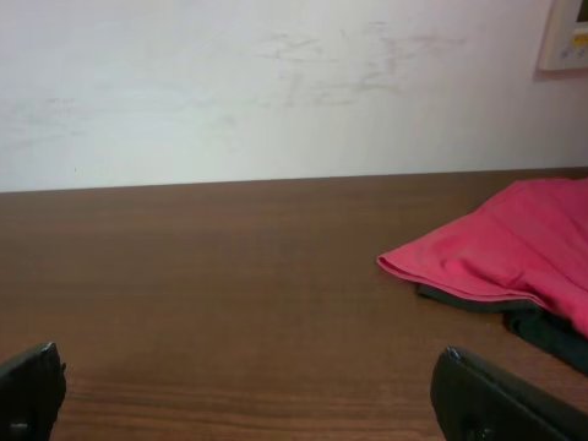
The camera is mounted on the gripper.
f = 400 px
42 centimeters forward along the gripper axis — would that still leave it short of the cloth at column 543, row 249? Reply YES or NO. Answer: NO
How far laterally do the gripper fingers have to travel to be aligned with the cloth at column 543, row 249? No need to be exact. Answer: right: 28 centimeters
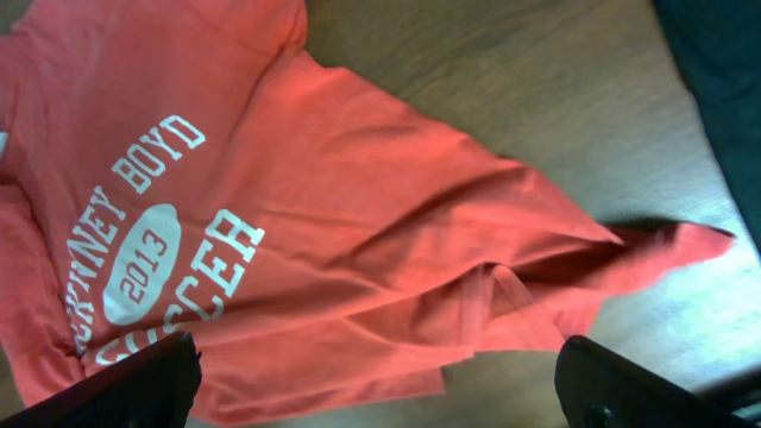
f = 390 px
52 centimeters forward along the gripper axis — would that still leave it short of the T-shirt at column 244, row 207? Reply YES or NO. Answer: NO
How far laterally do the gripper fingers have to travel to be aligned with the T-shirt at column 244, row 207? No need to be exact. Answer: left: 12 centimeters
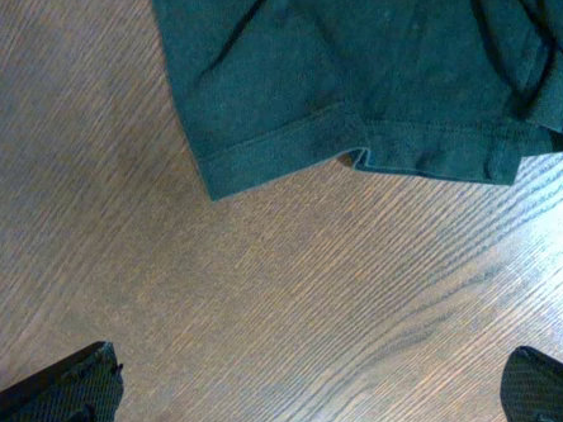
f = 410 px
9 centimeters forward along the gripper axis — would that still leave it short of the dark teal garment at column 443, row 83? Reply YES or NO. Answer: YES
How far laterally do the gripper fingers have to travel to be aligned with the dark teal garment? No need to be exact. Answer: right: 6 centimeters
